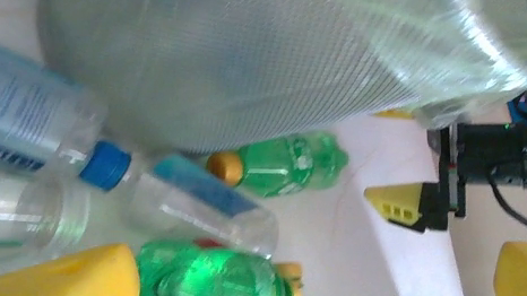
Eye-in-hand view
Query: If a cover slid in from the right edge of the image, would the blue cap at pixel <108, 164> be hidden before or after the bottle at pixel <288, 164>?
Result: after
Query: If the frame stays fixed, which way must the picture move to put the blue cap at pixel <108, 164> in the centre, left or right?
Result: right
